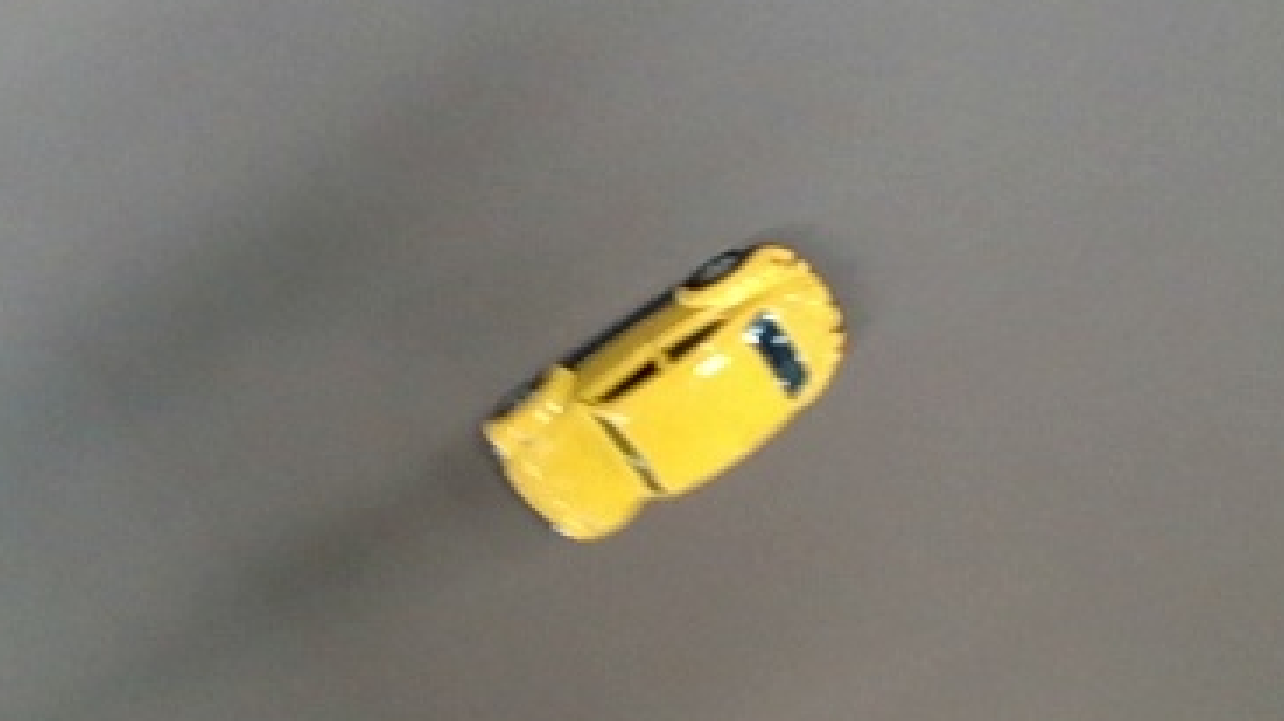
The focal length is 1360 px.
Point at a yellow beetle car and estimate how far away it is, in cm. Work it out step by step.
Pixel: (725, 355)
Edges: (518, 495), (828, 291)
Span in pixels = √((828 − 518)² + (495 − 291)²) = 371 px
Actual span ≈ 10.8 cm
Distance from the camera = focal length × actual span / span in pixels = 1360 × 10.8 / 371 = 39.6 cm
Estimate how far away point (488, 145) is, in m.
0.380
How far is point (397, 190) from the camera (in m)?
0.382
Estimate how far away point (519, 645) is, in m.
0.434
